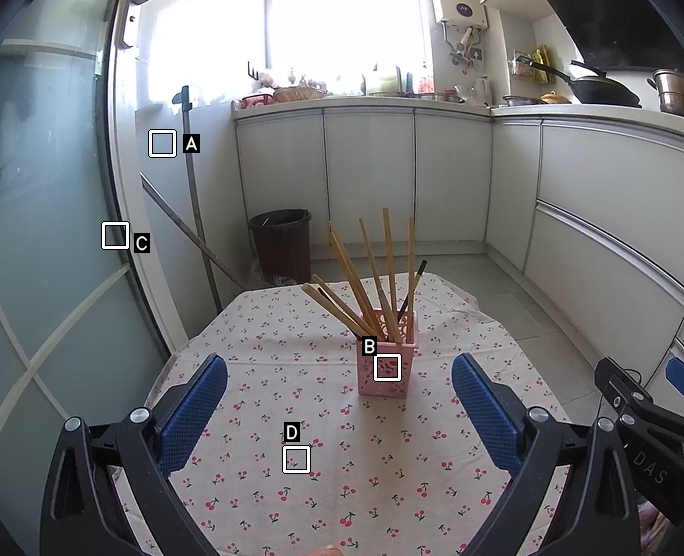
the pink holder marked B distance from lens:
12.9 inches.
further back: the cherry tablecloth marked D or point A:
Point A.
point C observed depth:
13.2 inches.
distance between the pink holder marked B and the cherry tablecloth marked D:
6.3 inches.
